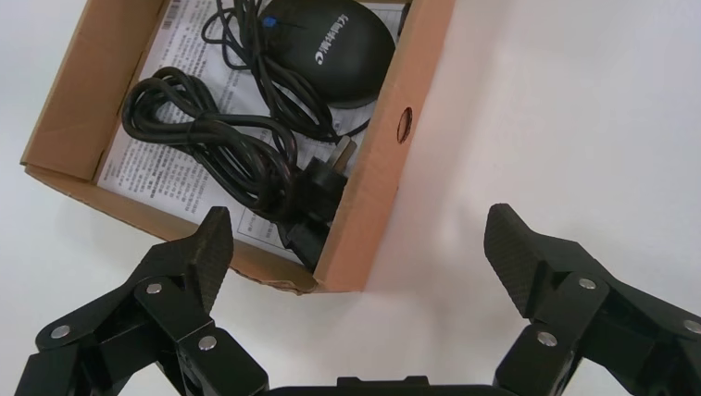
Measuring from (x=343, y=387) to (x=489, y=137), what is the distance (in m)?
0.179

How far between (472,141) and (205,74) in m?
0.198

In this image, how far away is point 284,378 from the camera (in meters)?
0.235

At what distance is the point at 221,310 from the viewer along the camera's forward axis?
0.257 meters

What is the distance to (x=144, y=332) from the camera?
0.097 m

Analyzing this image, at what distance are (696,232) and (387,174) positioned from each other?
0.139m

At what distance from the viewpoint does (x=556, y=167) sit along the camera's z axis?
20.5cm

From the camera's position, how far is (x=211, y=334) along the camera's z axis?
0.082 meters

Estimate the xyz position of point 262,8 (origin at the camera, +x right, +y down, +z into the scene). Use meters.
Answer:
(-0.062, -0.133, 0.279)

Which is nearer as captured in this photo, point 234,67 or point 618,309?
point 618,309

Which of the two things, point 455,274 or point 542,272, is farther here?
point 455,274

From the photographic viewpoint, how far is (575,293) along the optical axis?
3.80 inches

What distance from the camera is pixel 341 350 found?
8.91 inches

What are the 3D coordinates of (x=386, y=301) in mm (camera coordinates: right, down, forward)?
(20, 57, 223)

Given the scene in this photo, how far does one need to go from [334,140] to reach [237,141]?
0.185ft

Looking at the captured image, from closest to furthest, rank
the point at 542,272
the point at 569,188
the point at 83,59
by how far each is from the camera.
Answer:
the point at 542,272 → the point at 569,188 → the point at 83,59

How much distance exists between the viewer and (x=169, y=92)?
26.8 cm

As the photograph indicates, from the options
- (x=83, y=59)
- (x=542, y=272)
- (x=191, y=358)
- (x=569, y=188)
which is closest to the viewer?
(x=191, y=358)

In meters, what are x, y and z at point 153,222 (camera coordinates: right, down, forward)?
(-0.120, 0.015, 0.241)

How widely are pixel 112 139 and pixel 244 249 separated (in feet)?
0.543

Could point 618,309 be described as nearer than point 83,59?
Yes

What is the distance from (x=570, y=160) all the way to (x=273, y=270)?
15.8 centimetres

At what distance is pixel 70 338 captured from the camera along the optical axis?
0.084 meters
